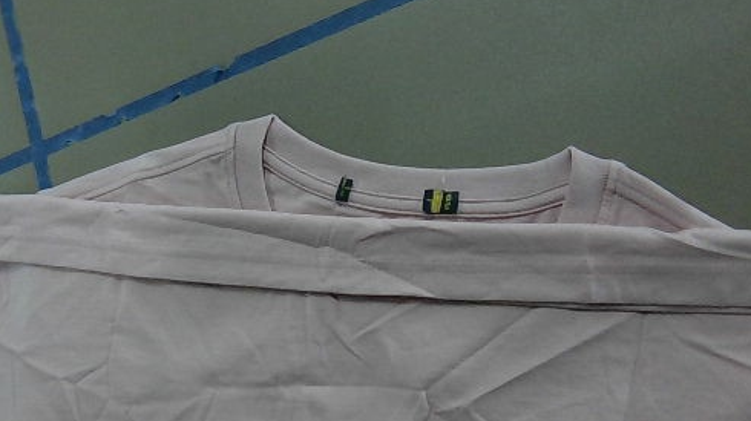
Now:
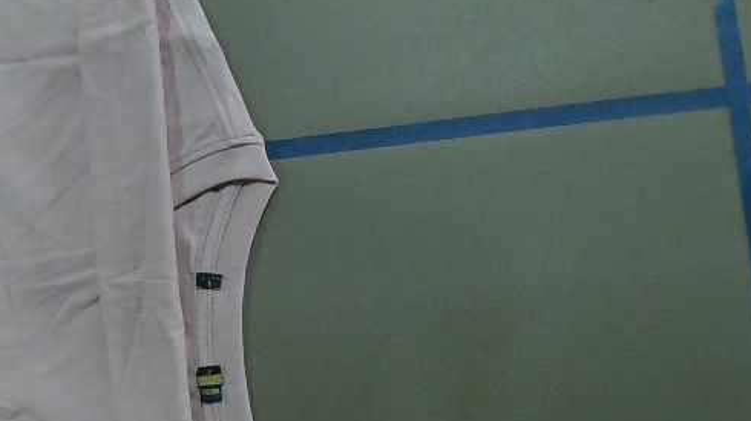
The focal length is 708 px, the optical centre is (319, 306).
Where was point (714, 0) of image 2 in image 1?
out of view
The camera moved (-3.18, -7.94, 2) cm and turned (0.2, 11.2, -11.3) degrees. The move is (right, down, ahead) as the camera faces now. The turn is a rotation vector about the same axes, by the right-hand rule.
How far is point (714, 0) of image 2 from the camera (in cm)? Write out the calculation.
Same point in image 1: out of view, so can't triangulate
Depth: about 34.1 cm
